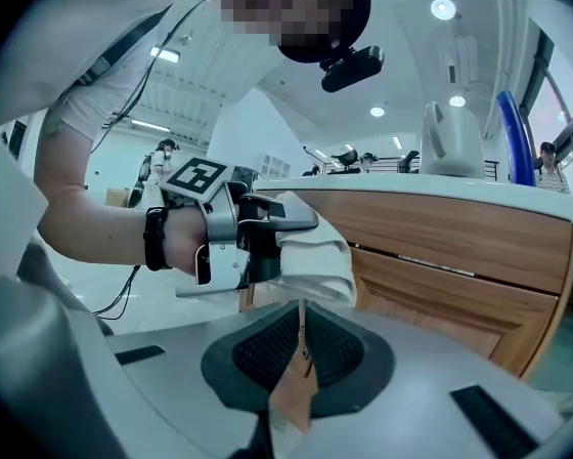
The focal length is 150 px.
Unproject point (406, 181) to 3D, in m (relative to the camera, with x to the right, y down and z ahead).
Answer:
(0.146, -0.057, 0.151)

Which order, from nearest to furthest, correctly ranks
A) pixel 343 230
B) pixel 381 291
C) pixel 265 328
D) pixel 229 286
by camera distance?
pixel 265 328
pixel 229 286
pixel 381 291
pixel 343 230

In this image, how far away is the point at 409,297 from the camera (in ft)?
0.471

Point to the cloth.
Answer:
(321, 262)

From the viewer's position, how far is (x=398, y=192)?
159mm

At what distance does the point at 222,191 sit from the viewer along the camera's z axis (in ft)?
0.490

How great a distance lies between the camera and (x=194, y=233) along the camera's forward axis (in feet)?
0.467

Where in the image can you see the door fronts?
(452,258)

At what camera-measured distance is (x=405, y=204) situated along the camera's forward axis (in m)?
0.152

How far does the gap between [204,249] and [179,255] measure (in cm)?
2.8

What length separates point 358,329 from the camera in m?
0.065

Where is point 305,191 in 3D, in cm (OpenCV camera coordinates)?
(3.5, -7.2, 28.2)

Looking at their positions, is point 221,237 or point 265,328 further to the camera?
point 221,237

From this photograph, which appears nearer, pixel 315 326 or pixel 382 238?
pixel 315 326

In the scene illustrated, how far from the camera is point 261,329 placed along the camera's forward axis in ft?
0.235

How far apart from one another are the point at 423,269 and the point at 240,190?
226mm

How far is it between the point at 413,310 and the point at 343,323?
5.77 inches

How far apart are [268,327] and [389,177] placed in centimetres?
20.7

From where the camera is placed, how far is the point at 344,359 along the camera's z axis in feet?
0.206
